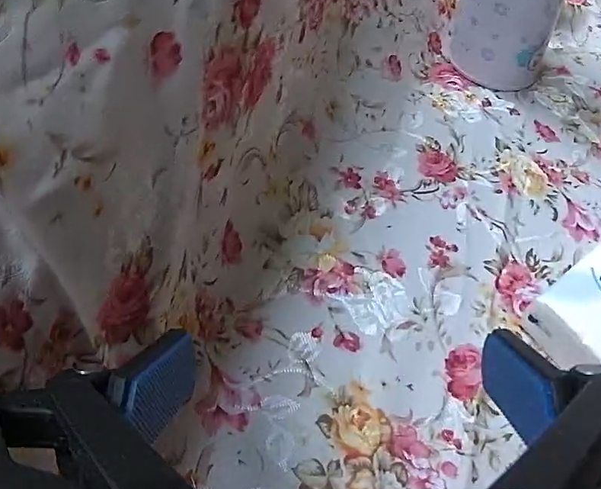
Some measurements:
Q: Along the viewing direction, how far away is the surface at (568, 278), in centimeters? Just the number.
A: 21.8
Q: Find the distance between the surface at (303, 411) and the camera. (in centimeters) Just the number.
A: 21.0
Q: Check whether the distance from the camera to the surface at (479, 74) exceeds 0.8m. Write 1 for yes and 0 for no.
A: 0
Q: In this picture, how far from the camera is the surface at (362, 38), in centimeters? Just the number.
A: 29.7
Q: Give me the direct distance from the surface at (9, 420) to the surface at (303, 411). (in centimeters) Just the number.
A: 13.7
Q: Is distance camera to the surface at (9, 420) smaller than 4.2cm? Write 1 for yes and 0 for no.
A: 0
